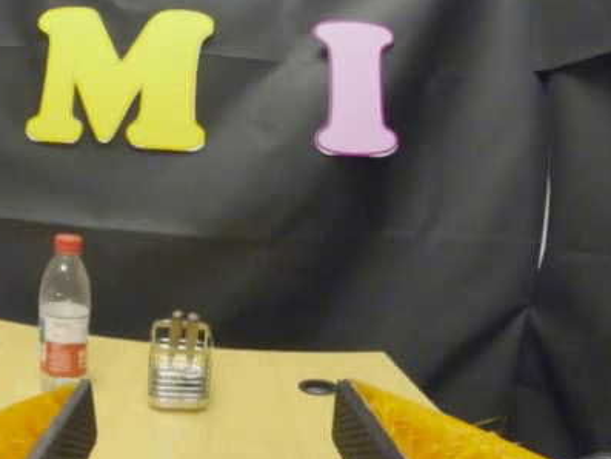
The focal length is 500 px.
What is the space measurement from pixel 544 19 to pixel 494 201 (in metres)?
0.473

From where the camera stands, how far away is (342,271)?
962mm

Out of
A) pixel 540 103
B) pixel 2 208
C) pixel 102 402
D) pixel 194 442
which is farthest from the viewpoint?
pixel 540 103

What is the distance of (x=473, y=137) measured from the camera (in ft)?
3.074

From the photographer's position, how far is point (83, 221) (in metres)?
0.842

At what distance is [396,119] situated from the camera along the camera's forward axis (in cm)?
93.0

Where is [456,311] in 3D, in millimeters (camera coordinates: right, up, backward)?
(308, -197, -965)

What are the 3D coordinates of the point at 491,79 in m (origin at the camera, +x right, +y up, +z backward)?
(0.394, 0.337, -0.928)

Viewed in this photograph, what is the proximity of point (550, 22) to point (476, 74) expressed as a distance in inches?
9.33

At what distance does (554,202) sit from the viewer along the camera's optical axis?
3.054 ft

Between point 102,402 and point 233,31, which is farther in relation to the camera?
point 233,31

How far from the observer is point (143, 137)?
33.75 inches

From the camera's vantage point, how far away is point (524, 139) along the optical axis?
0.939m

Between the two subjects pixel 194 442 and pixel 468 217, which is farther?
pixel 468 217

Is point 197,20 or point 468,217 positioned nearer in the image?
point 197,20

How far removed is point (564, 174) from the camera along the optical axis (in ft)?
2.964

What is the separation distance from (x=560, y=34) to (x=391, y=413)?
3.376 feet

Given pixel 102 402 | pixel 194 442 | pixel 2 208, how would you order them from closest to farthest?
1. pixel 194 442
2. pixel 102 402
3. pixel 2 208

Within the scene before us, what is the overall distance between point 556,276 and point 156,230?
31.03 inches

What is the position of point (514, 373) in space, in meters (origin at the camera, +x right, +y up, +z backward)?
(0.464, -0.371, -0.976)

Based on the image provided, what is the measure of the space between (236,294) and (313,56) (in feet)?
1.770

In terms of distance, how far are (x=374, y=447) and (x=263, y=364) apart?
645 mm

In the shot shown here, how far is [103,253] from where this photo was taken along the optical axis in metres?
0.854
